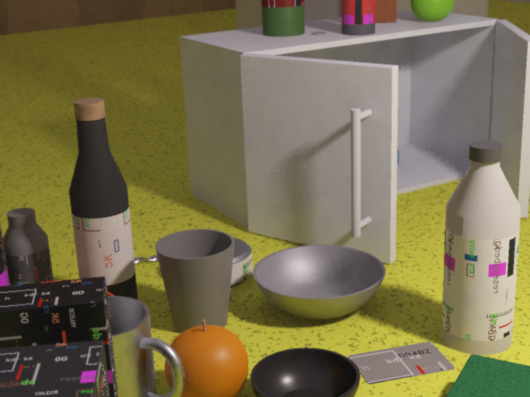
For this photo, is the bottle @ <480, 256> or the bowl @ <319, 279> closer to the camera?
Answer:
bottle
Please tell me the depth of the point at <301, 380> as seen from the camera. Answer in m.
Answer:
0.756
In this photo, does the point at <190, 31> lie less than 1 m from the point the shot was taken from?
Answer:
No.
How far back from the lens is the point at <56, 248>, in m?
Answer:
1.099
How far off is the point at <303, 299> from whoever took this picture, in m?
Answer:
0.837
